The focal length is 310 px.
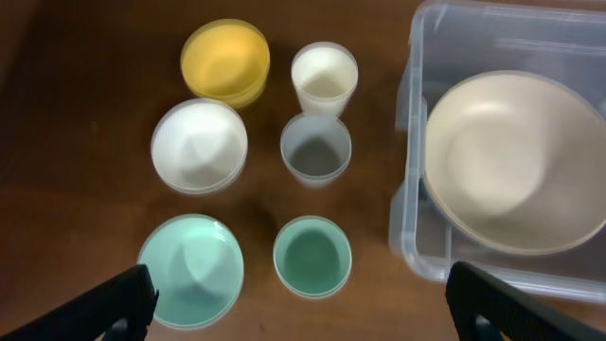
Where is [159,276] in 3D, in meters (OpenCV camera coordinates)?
(-0.174, 0.126, 0.367)

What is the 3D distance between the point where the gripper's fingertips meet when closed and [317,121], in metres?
0.272

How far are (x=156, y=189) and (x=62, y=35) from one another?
323 mm

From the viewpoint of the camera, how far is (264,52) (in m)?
0.426

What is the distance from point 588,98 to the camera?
0.408 meters

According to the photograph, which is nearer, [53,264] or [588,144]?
[588,144]

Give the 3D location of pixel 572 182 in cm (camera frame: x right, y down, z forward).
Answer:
(31.2, 1.3, 35.4)

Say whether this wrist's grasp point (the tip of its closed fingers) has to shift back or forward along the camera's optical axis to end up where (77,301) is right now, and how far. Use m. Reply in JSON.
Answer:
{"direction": "back", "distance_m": 0.026}

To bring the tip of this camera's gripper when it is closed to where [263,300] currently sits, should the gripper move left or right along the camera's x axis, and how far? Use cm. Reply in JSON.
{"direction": "left", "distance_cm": 4.9}

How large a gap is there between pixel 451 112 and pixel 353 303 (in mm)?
262

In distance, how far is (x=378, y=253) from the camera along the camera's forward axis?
0.387m

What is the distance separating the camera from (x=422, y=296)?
1.215ft

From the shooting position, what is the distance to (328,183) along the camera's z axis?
0.396 meters

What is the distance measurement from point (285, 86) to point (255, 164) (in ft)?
0.415

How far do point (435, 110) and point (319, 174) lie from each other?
0.160m

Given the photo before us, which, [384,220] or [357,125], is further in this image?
[357,125]

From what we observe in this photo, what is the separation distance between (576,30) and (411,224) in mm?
272

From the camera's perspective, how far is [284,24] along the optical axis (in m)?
0.487

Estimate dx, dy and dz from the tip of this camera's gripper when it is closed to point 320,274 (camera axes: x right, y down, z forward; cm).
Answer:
(1.9, 8.4, 25.7)

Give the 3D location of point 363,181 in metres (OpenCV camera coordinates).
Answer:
(0.078, 0.013, 0.413)

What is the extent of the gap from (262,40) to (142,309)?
404 mm

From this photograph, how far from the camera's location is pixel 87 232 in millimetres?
405

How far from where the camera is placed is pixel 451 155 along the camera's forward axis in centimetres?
38.7

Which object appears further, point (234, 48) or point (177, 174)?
point (234, 48)

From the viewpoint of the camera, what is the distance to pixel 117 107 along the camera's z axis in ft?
1.494
